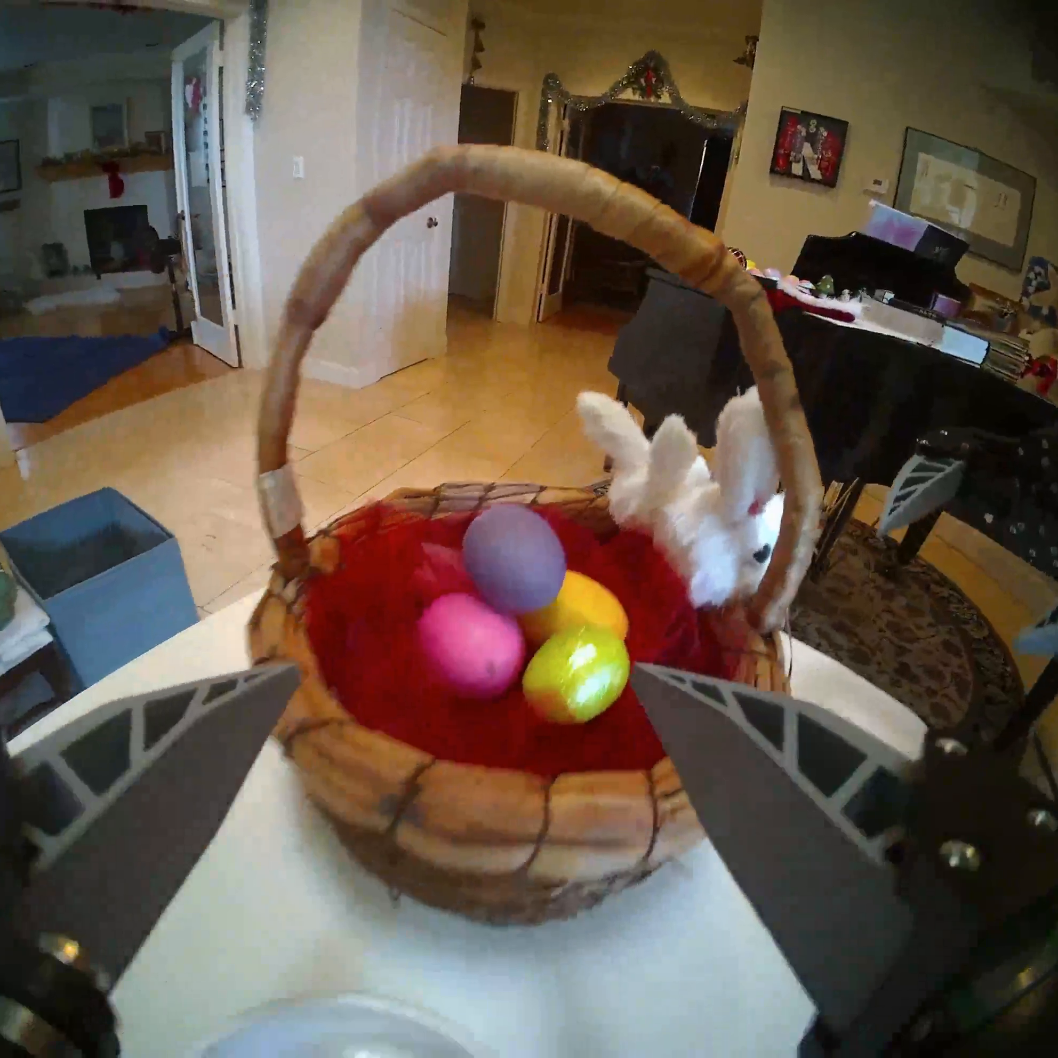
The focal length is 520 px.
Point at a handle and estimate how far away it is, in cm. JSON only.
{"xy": [510, 174], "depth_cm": 13.5}
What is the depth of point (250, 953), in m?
0.200
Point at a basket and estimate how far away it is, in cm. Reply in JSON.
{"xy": [496, 846], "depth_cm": 14.5}
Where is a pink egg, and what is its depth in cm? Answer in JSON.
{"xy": [472, 644], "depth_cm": 19.3}
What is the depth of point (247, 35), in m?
2.170
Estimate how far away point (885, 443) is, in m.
0.866
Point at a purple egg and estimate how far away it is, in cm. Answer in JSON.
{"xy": [515, 556], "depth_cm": 20.2}
